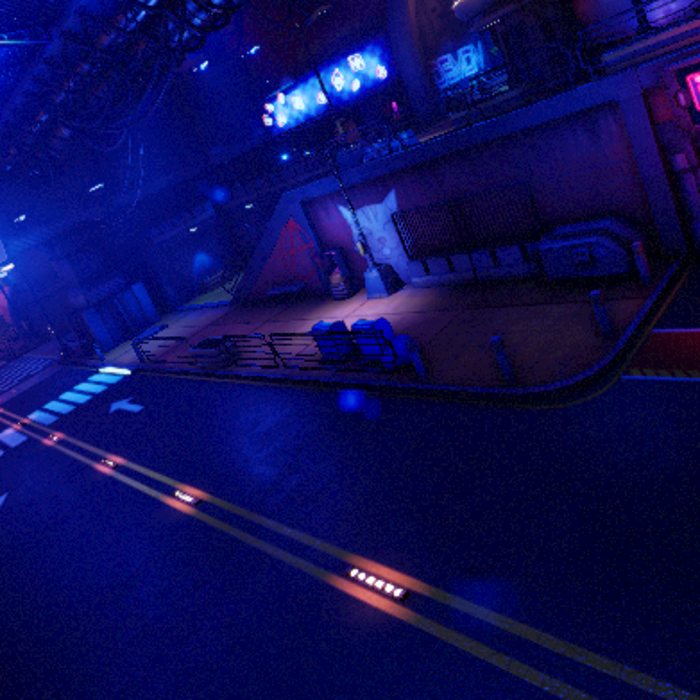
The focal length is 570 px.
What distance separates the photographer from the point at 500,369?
43.8ft

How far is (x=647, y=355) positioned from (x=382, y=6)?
89.1 ft

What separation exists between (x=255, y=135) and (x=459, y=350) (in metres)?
29.8

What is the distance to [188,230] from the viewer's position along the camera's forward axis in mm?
35272

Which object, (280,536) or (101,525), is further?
(101,525)

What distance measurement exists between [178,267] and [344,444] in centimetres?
2550

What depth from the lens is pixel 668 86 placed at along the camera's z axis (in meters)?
12.9

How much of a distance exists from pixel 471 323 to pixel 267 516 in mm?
7688

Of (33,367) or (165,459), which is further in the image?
(33,367)

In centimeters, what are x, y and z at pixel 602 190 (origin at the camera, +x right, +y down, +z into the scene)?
(647, -425, 1553)

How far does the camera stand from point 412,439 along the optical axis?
494 inches

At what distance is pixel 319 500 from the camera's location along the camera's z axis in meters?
11.8

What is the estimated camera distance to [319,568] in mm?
10119

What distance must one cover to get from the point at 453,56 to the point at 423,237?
1777cm

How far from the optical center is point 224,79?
3697 cm

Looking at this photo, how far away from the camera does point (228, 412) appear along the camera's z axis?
57.7 feet

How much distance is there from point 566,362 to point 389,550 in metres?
5.55

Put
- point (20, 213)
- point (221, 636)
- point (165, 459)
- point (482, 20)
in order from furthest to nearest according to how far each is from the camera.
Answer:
point (20, 213), point (482, 20), point (165, 459), point (221, 636)

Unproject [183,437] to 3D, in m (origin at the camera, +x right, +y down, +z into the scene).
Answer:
(-5.09, 2.58, 17.18)

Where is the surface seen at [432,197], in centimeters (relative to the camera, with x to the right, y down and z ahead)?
(261, -507, 1882)

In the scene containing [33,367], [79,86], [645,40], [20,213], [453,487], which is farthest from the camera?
[33,367]

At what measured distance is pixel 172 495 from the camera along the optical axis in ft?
46.6

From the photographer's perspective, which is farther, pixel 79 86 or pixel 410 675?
pixel 79 86
